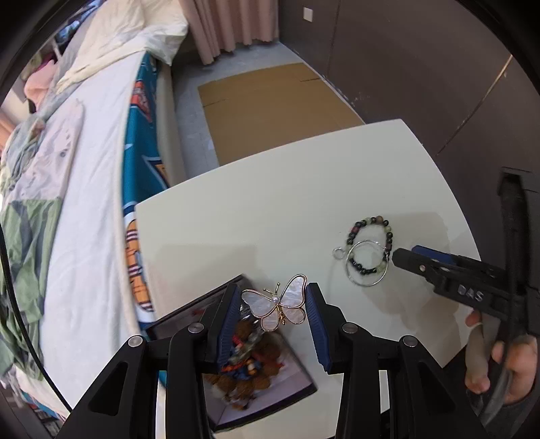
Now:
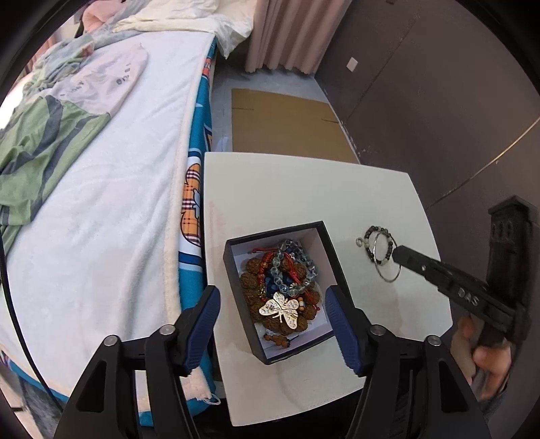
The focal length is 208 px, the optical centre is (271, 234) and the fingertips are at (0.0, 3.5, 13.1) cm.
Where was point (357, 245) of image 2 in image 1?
[337, 258]
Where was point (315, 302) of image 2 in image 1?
[275, 357]
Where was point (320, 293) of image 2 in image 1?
[281, 344]
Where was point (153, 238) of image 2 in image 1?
[116, 316]
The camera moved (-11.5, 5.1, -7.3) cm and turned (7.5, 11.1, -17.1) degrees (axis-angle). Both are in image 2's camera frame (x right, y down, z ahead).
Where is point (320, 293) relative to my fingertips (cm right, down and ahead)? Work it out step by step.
Same point in image 1: (281, 344)
Lens distortion: noticeable, but triangulation still works here
With the camera's turn undone = (281, 344) rotated by (-7.5, -11.1, 17.1) degrees = (199, 376)
Disparity in x = 199 − 320 = -121 px
Pixels from centre = 199 − 271 = -72 px
Depth = (focal length × move right − pixels from centre × move ahead) ÷ disparity = (208 × (-11.5) − (-72) × (-7.3)) ÷ (-121) = (-2392 − 525.6) ÷ (-121) = -2917.6 ÷ (-121) = 24.1 cm
Right of the camera ≈ 6.0 cm
Down from the camera ≈ 7.1 cm
Offset = (right, down, depth) − fingertips = (6.0, 7.1, 24.1) − (0.0, 3.5, 13.1) = (6.0, 3.6, 11.0) cm
Would the fingertips close on that exact spot? no
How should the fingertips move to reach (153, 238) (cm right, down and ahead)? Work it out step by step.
Same point in image 1: (116, 316)
Lens distortion: too large to triangulate
Depth ≈ 21.2 cm
Right of the camera ≈ -13.5 cm
Down from the camera ≈ 0.5 cm
Offset = (right, down, depth) − fingertips = (-13.5, 0.5, 21.2) − (0.0, 3.5, 13.1) = (-13.5, -3.0, 8.1) cm
Would the fingertips close on that exact spot? no
